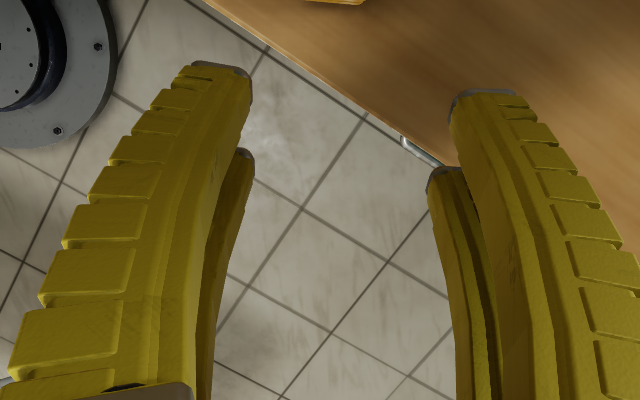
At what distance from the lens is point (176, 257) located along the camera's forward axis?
0.254ft

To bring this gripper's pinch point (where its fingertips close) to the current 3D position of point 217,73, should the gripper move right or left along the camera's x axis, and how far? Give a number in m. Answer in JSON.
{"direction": "left", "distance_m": 0.039}

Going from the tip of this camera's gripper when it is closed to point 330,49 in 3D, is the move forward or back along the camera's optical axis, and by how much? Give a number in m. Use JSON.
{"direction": "forward", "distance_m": 0.130}

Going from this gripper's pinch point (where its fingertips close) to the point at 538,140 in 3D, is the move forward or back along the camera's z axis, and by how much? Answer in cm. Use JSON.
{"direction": "back", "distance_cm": 3.3}

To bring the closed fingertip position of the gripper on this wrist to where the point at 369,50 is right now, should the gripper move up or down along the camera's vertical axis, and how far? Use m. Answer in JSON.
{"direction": "up", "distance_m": 0.076}

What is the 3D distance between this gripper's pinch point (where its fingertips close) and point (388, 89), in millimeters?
152

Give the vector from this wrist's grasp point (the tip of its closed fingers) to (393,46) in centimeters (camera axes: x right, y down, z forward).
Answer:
(3.7, -7.8, 12.9)

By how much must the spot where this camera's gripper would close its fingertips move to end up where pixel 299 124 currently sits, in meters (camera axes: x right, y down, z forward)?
(-0.063, -0.180, 1.007)

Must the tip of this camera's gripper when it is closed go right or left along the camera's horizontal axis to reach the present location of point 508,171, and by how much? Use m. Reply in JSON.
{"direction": "right", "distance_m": 0.036}

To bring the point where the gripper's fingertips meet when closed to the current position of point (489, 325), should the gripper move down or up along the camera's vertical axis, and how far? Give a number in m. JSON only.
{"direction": "down", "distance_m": 0.049}

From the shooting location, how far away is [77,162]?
3.923 feet

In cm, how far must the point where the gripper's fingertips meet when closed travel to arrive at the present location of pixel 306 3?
15.9

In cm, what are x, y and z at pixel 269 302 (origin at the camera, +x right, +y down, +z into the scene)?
(-15.4, 31.3, 133.6)

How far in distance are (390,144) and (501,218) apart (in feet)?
3.586

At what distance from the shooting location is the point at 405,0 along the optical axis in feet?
0.872

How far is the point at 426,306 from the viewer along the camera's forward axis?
4.375 feet

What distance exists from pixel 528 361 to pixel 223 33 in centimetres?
113.4

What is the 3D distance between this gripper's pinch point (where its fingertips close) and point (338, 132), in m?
1.026

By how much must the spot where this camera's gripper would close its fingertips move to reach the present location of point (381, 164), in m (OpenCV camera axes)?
(0.158, -0.078, 1.041)

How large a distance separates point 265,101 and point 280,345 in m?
0.760
